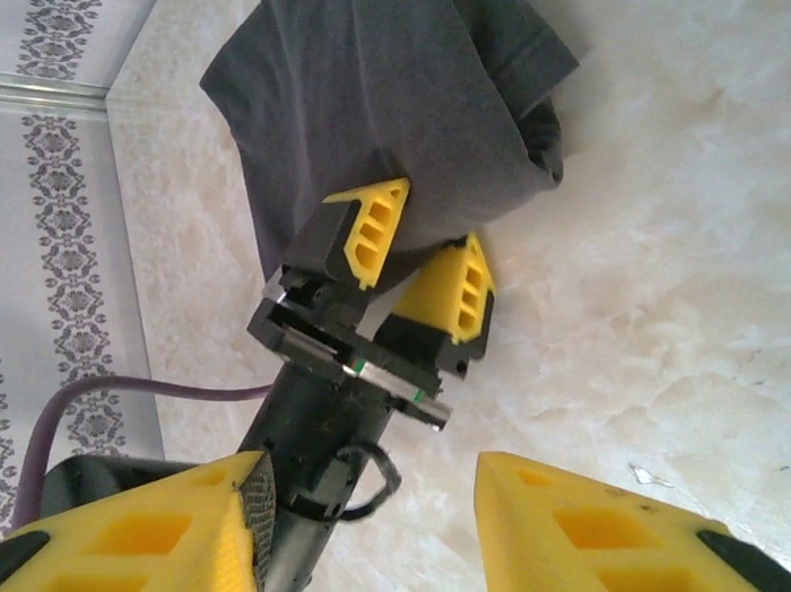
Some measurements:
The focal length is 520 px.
Q1. Could you estimate how far the grey cloth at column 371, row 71 is from the fingertips of the gripper (mm)? Leave out the unit.
A1. 208

